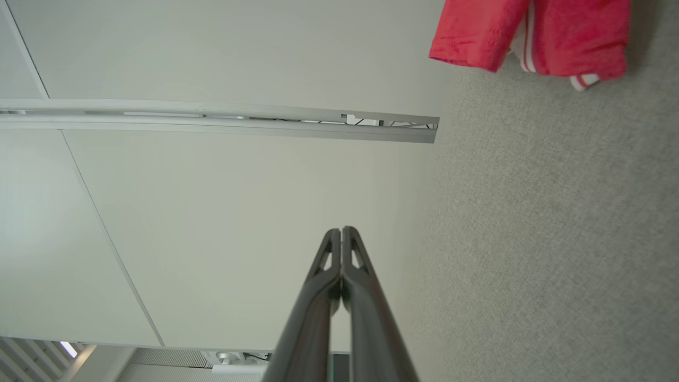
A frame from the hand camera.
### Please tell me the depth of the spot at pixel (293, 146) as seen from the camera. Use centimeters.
69.1

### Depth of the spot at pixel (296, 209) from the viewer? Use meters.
0.786

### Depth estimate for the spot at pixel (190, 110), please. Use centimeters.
64.1

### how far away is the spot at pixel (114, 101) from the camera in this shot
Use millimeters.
619

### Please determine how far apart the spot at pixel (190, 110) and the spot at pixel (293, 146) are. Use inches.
10.4

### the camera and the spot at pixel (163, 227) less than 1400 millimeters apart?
Yes.

